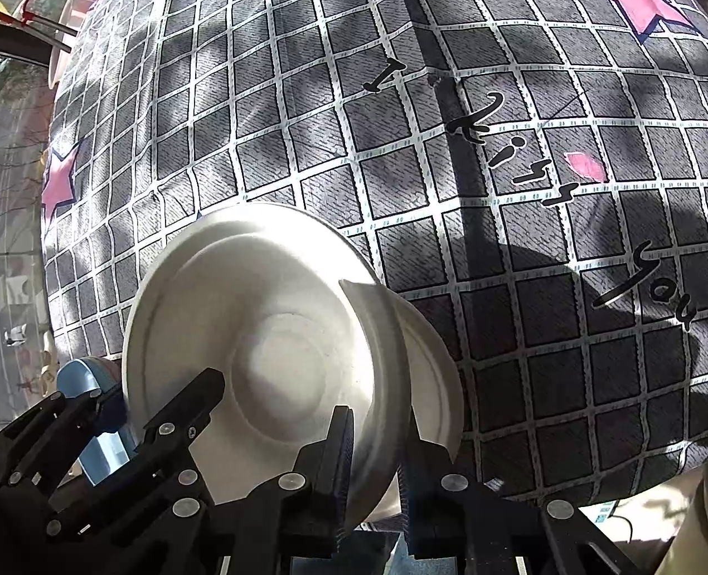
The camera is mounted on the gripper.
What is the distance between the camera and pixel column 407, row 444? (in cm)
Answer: 9.4 cm
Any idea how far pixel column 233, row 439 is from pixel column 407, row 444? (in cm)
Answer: 10.6 cm
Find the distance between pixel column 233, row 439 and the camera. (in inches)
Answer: 6.2 in
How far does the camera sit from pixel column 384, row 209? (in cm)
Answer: 23.3 cm
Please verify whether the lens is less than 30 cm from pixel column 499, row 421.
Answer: Yes
